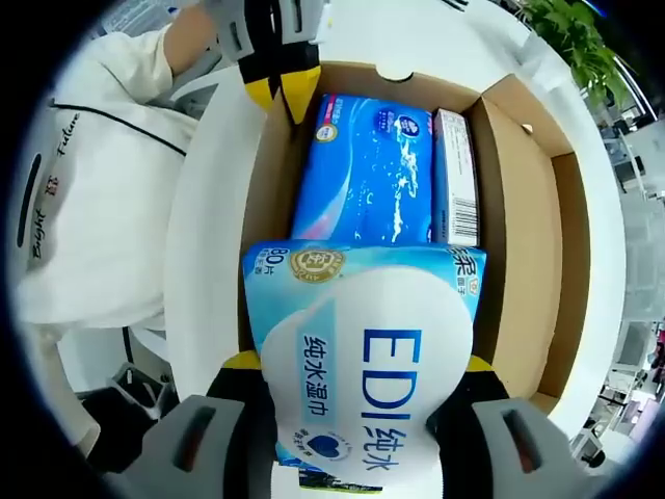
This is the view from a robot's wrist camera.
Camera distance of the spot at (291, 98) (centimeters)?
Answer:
Around 11.9cm.
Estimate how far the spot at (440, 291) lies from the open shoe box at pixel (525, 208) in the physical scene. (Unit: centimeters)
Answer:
13.3cm or so.
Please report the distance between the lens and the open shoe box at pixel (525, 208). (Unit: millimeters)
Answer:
125mm from the camera.
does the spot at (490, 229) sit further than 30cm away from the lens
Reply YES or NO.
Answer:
NO.
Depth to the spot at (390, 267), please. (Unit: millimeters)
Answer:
65mm from the camera.
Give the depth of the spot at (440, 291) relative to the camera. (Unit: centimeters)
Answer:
About 6.2cm from the camera.
